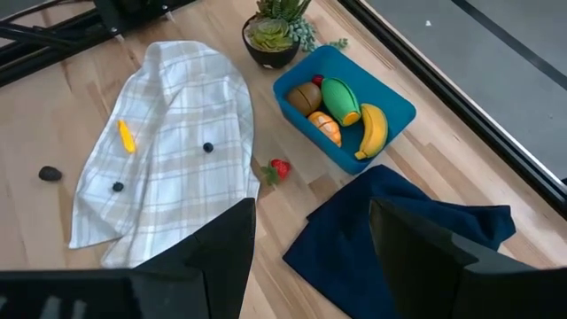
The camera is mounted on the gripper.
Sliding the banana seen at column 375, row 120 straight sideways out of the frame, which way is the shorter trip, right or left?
right
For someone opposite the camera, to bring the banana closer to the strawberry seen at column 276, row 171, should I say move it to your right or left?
right
